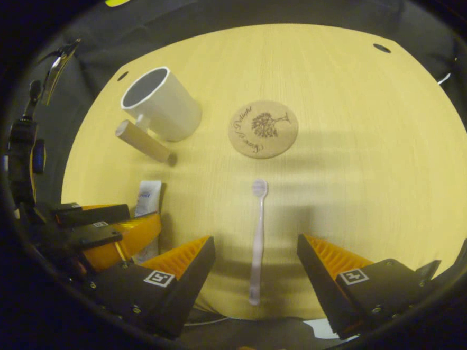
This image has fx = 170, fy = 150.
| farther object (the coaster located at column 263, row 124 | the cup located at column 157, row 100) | The coaster. |
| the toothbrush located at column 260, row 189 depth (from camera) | 18.7 cm. |
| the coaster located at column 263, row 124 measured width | 8.9 cm. |
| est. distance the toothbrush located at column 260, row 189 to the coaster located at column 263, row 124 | 9.3 cm. |
